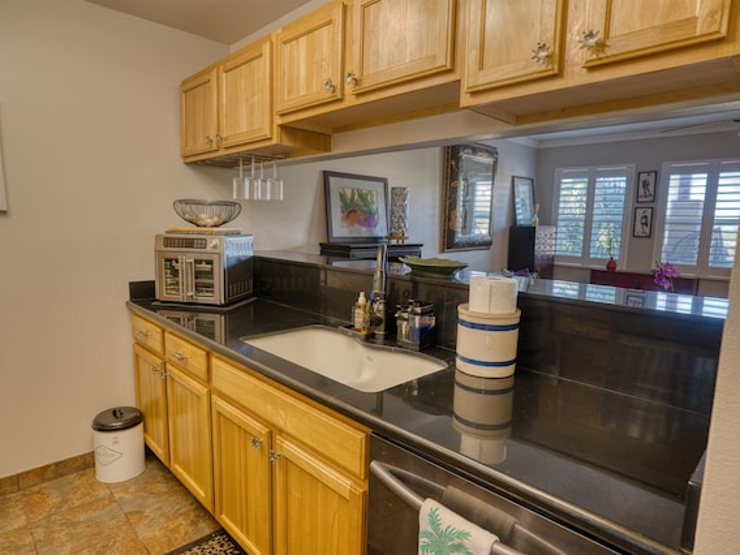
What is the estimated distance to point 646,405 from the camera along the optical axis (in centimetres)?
116

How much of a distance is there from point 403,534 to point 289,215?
7.75 ft

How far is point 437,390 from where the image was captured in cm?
123

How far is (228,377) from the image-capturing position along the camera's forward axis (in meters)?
1.61

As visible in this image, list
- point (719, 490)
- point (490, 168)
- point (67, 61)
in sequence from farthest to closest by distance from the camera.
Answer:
point (490, 168) → point (67, 61) → point (719, 490)

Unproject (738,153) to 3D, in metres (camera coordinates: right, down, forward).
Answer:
(4.02, -1.36, 4.94)

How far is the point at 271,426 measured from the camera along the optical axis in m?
1.42

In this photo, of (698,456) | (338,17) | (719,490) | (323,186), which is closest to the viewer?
(719,490)

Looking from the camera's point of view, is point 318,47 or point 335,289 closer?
point 318,47

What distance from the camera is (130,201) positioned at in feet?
8.08

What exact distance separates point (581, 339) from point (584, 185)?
5450mm

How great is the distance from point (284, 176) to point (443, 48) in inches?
74.5

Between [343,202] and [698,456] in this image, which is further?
[343,202]

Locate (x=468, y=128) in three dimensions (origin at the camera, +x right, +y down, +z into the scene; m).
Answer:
(0.34, -0.52, 1.55)

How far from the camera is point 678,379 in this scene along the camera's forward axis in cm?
115

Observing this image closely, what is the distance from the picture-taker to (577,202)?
20.2 feet

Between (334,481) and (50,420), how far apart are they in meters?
1.97

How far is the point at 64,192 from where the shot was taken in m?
2.25

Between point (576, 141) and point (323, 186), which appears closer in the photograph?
point (323, 186)

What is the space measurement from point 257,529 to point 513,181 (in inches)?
211

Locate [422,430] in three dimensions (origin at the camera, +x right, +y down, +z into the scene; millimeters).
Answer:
(115, 337, 982)

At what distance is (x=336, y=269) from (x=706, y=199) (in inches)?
197

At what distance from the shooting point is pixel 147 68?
245cm
